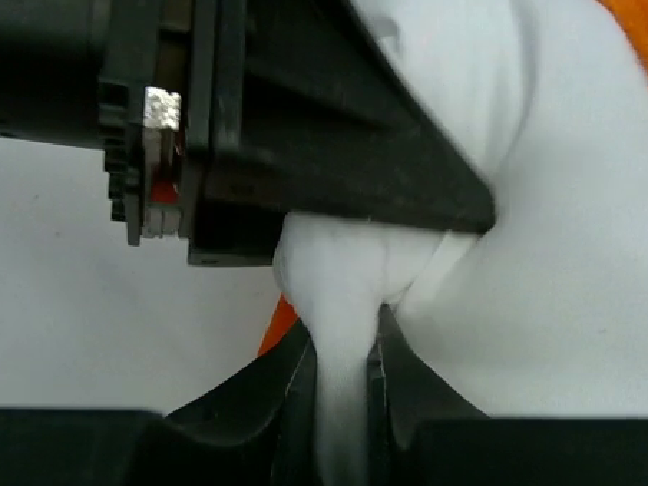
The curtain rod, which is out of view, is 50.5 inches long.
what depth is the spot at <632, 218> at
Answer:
138 mm
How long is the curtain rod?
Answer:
The curtain rod is 50.5 inches long.
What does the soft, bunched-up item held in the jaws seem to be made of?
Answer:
Fabric
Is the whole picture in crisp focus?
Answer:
No, it's somewhat soft and blurry.
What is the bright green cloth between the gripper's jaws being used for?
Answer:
The cloth is white, not green; its use isn't clear.
